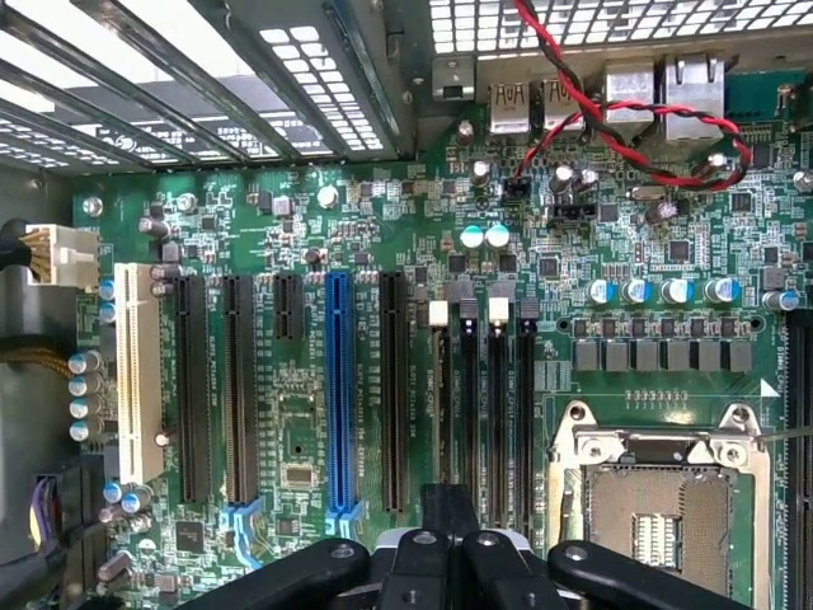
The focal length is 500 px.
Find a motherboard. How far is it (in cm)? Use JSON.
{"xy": [323, 339], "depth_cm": 19.7}
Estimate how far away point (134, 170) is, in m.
0.20
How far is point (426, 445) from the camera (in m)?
0.19
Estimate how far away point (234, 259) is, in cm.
20.0
